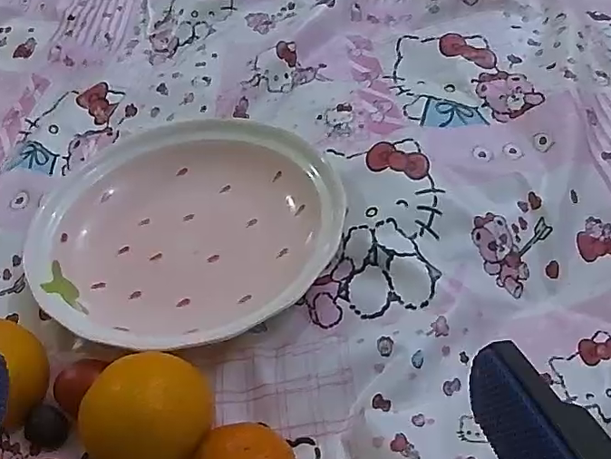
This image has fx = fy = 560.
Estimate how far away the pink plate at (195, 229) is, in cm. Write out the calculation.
Real span ≈ 19.5 cm
Opposite edges: (28, 280), (342, 190)
Span in the image = √((342 − 28)² + (280 − 190)²) = 327 px
Distance from the camera = focal length × real span ÷ span in the image = 560 × 19.5 ÷ 327 = 33.4 cm
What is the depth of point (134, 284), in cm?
33.2
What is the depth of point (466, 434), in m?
0.208
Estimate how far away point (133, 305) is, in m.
0.317
